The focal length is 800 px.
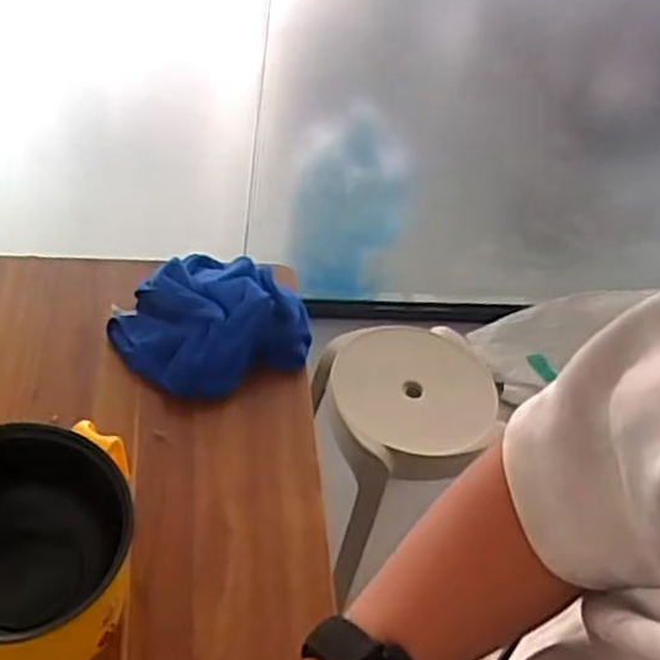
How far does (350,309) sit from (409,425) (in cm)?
81.5

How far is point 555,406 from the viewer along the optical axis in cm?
40.1

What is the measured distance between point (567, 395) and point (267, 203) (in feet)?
4.772

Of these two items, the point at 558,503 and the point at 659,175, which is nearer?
the point at 558,503

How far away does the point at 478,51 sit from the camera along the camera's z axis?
1.550 m

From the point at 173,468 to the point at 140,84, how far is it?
109.3cm

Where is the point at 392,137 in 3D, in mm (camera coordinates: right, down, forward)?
(125, -407, 1710)

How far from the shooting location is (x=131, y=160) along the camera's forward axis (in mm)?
1815

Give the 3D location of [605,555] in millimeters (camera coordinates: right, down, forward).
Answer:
(118, 99, 370)

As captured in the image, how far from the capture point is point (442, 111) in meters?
1.674

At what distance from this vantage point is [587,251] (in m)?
2.024

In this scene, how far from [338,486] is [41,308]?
1.775 feet

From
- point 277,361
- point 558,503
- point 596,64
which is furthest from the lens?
point 596,64

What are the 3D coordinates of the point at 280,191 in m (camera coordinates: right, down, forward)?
(-0.115, -0.309, 1.772)

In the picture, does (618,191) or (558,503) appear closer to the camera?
(558,503)

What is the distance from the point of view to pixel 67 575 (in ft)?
2.092

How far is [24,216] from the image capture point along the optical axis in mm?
1829

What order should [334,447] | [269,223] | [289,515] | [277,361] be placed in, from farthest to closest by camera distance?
1. [269,223]
2. [334,447]
3. [277,361]
4. [289,515]

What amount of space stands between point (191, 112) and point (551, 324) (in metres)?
0.954

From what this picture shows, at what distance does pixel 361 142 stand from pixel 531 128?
362 millimetres

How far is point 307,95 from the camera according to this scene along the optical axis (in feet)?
5.117

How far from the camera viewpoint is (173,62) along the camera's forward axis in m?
1.559

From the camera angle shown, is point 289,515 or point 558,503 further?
point 289,515
